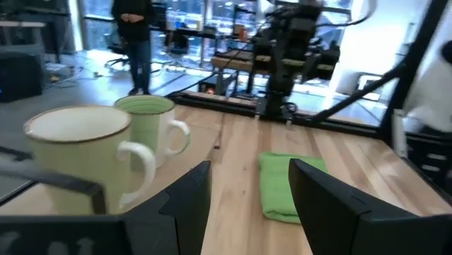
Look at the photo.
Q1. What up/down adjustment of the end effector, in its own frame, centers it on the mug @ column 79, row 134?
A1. down: 2.4 cm

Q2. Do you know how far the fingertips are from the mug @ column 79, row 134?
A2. 19.0 cm

